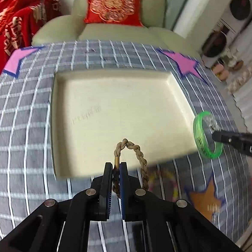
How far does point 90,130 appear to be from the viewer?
22.4 centimetres

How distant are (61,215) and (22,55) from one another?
450mm

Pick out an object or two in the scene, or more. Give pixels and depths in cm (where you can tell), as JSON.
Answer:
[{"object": "red cushion", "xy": [114, 6]}, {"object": "blurred bead bracelet", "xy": [167, 177]}, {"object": "bangle", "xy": [200, 133]}, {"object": "orange star", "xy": [205, 200], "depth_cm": 22.2}, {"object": "cream-lined tray", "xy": [114, 110], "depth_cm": 25.5}, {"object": "braided tan rope bracelet", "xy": [141, 157]}]

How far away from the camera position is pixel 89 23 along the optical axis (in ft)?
2.21

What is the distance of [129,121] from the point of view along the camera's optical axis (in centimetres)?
25.3

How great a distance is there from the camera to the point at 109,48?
358 mm

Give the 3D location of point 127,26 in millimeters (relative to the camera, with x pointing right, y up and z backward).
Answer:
(27, 667, -709)

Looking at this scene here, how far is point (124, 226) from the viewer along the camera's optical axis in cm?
16.8

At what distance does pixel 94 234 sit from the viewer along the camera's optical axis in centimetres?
15.1

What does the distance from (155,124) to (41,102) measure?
237 millimetres

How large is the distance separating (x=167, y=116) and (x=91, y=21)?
0.84 metres

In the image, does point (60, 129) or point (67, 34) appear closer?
point (60, 129)

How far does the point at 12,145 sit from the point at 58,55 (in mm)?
266

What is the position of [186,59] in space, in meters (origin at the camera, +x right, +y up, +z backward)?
(0.258, 0.283, -0.469)

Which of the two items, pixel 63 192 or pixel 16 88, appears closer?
pixel 63 192

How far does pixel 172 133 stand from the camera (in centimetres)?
26.9

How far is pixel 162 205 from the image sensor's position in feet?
0.20

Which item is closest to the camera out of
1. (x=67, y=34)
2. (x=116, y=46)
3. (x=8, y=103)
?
(x=8, y=103)
